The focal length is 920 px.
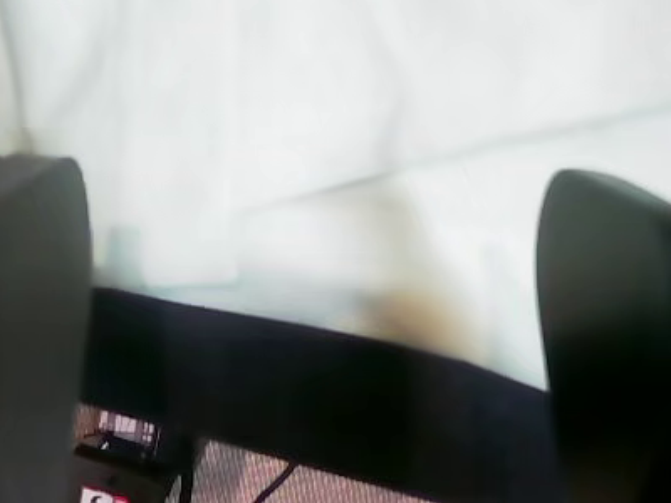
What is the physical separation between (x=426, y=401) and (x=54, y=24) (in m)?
0.093

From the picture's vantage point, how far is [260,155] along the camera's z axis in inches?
6.22

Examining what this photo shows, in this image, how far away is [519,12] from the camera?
0.148 meters

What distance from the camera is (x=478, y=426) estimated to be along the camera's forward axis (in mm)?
172

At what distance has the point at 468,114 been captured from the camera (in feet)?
0.505

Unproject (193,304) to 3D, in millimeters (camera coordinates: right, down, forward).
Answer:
(-26, 10, 167)

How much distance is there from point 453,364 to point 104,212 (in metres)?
0.068

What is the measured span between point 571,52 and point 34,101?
89mm

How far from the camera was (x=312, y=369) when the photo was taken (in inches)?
6.70

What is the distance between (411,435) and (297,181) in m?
0.053

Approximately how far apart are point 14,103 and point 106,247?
2.9 cm

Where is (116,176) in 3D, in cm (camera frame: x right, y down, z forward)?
(-3.8, -1.3, 15.9)

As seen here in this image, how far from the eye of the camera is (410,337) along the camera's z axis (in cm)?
16.6

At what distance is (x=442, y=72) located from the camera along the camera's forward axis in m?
0.153

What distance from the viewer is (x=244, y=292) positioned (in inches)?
6.51

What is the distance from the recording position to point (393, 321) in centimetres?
16.5

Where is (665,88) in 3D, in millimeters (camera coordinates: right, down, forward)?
(52, -26, 149)

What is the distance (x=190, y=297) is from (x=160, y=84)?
3.8 centimetres
